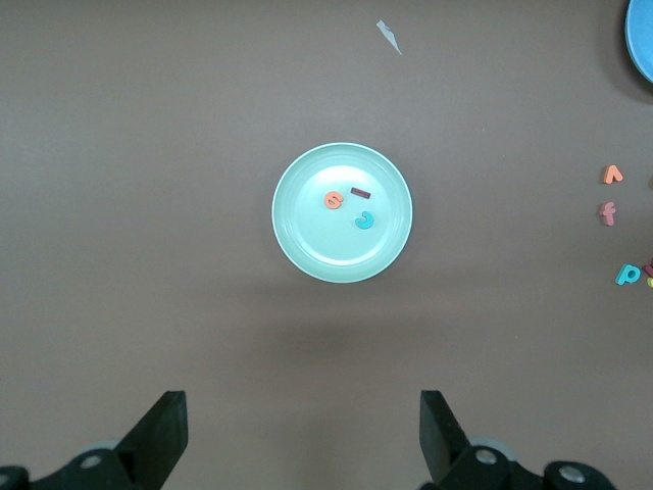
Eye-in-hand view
**Question:** Tell me how far into the scene the spot at pixel <52, 232> sits, measured from the camera. Reply in plain English.
**Answer:** The depth is 60.4 centimeters.

**Question:** Is distance camera to the spot at pixel <575, 382> smaller than 50 centimeters? (Y/N)
**Answer:** N.

**Question:** depth from camera for the green plate near <306, 245>
Reply in plain English.
**Answer:** Roughly 58.2 centimeters.

**Question:** What's the depth of the spot at pixel <19, 333> in this frame? Reply in plain English.
**Answer:** Around 63.0 centimeters.

**Question:** Depth to the spot at pixel <182, 330>, please. Reply in plain English.
**Answer:** Looks like 61.7 centimeters.

